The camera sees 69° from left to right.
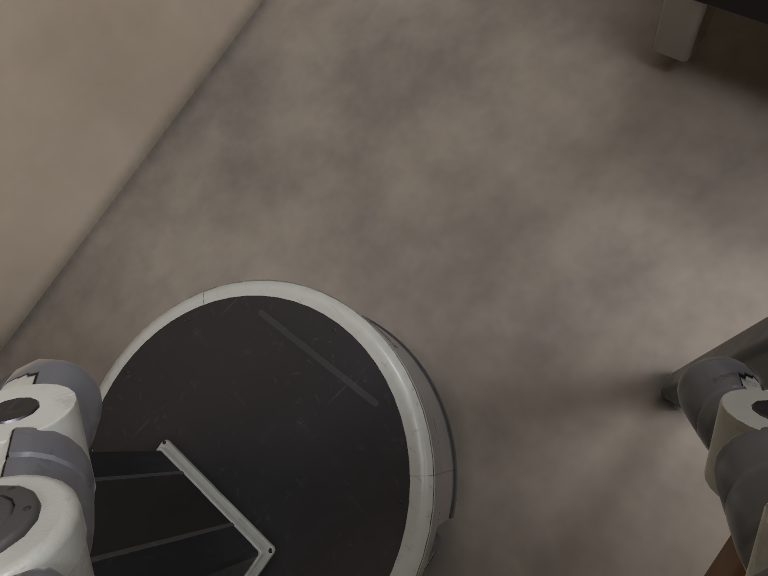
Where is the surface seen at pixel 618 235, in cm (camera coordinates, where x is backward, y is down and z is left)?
(-100.3, -9.4, -42.1)

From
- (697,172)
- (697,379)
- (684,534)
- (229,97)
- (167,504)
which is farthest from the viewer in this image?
(229,97)

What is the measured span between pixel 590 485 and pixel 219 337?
0.647 metres

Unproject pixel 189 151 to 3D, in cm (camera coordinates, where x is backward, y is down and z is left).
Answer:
(-133.9, -32.8, 46.7)

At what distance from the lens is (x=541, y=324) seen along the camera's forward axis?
1001mm

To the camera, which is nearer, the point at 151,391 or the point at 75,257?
the point at 151,391

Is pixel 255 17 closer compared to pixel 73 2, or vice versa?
pixel 73 2

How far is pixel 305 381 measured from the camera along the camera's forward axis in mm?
820

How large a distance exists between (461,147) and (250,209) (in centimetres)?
48.2

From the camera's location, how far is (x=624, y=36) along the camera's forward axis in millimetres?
1097

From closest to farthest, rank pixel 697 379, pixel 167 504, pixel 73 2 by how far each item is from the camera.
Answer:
pixel 697 379, pixel 167 504, pixel 73 2

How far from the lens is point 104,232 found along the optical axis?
135.0 centimetres

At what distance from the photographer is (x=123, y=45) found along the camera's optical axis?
3.878 feet

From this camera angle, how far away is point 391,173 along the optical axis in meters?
1.167

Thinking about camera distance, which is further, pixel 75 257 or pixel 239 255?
pixel 75 257

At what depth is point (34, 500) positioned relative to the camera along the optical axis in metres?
0.093

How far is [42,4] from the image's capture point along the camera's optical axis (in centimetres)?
102.3

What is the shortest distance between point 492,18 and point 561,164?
0.379 meters

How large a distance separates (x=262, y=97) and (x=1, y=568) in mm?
1350

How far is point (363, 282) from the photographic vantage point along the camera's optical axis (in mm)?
1121

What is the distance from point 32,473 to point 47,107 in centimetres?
125.9

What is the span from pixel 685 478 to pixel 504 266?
0.454 m

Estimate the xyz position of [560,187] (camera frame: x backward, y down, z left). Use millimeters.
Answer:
(-1056, -190, -334)
